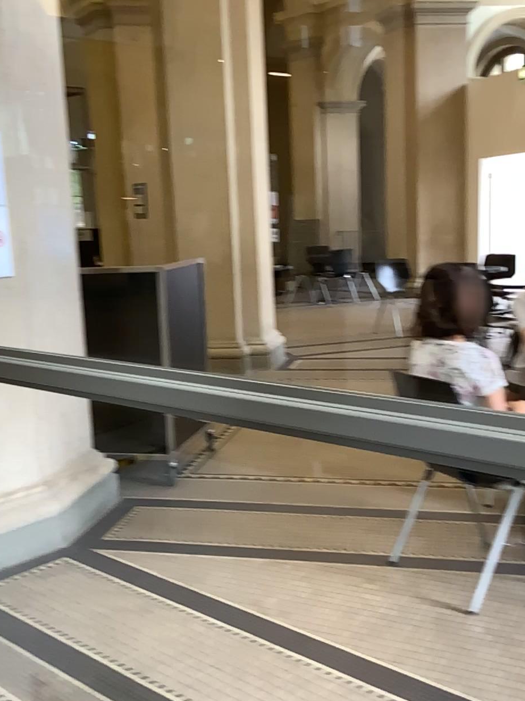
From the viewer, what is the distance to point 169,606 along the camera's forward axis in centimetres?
337

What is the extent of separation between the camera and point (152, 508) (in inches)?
175

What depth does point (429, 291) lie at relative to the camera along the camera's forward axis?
3.26 metres

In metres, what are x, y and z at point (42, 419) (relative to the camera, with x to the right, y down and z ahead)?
(-1.01, 0.32, 4.11)

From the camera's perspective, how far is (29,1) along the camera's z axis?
13.2 ft

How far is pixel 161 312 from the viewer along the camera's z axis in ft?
15.9

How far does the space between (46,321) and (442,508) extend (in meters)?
2.07

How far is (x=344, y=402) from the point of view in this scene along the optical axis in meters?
1.33

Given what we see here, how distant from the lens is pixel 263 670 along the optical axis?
288 cm

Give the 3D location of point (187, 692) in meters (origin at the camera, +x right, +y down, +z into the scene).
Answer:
(-0.23, 1.05, 2.77)

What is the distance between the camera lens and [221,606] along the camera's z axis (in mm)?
3349

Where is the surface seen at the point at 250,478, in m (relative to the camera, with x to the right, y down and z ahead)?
(-0.06, 0.69, 4.84)

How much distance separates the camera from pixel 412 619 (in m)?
3.20
